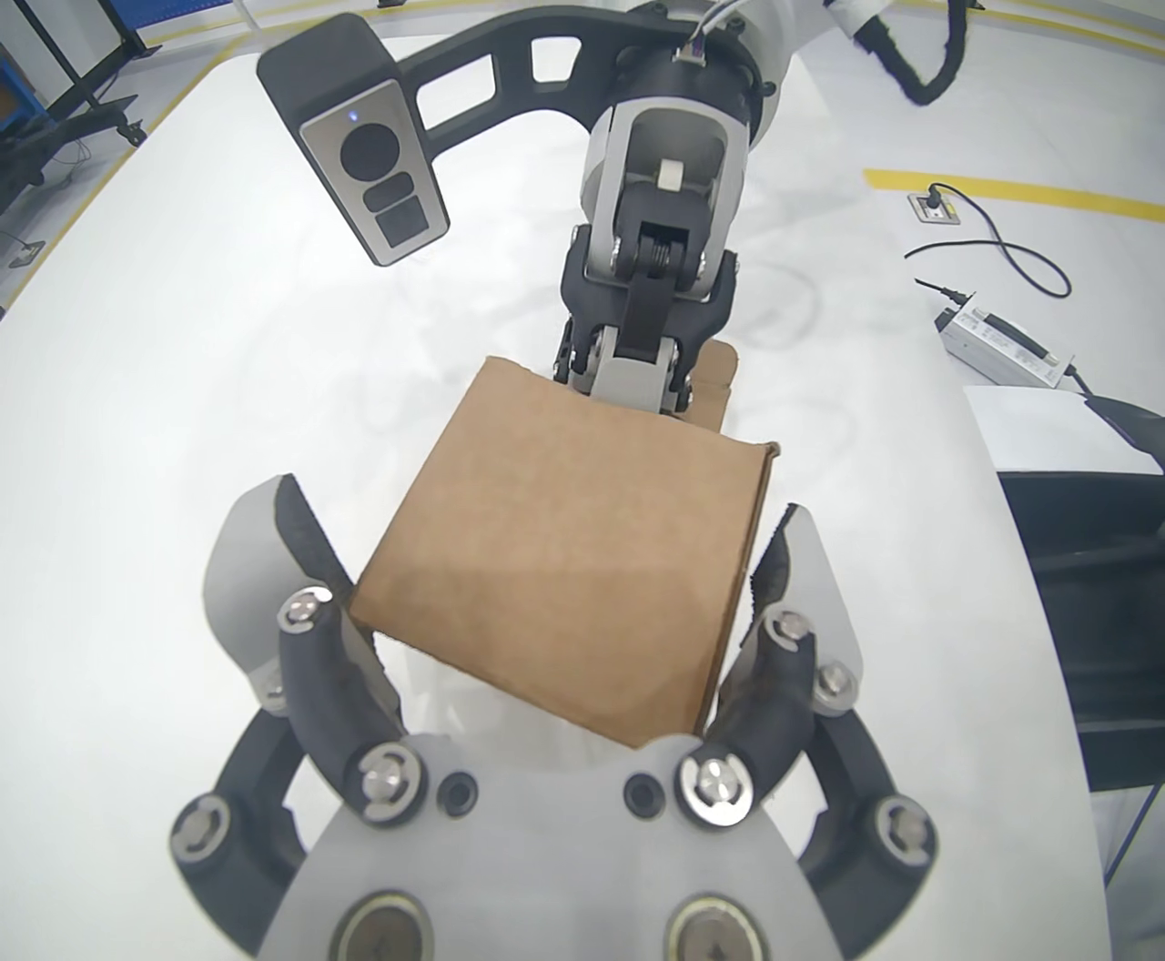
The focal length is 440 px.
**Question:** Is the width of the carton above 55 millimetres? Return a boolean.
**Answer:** true

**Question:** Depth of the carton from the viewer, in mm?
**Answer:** 99

